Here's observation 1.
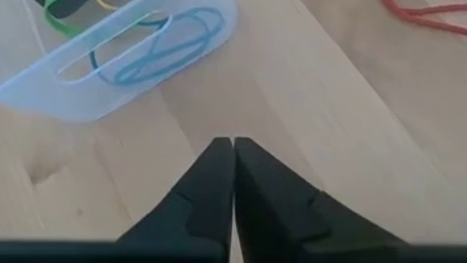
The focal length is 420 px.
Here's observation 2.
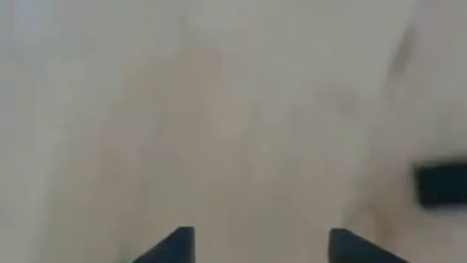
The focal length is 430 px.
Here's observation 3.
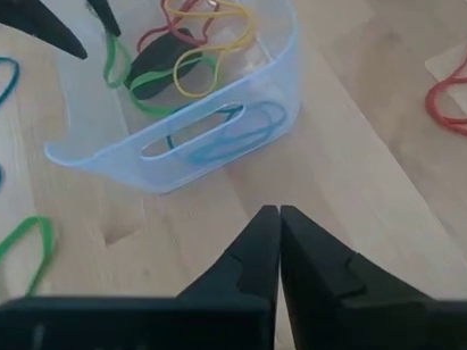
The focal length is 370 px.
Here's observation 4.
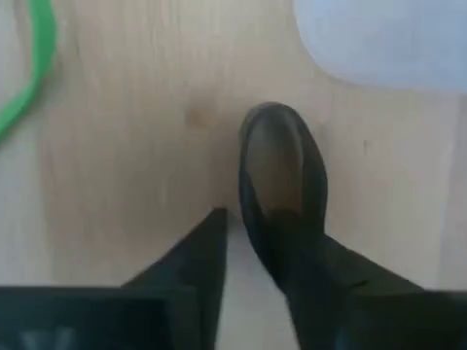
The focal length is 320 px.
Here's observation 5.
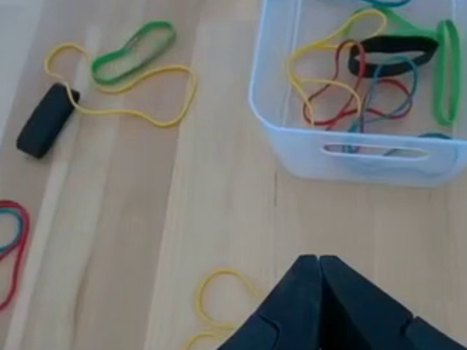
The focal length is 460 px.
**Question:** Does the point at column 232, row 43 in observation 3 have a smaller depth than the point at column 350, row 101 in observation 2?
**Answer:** no

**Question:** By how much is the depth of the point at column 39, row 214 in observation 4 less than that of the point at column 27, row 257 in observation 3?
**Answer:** 17.0 centimetres

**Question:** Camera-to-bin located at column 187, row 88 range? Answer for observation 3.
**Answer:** 26.6 centimetres

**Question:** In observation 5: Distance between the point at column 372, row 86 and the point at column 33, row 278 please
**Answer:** 26.7 centimetres

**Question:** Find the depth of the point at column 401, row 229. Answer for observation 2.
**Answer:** 18.6 centimetres

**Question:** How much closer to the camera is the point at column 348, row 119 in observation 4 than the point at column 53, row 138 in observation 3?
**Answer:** 19.3 centimetres

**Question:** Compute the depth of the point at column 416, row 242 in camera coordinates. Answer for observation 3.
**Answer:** 19.3 centimetres

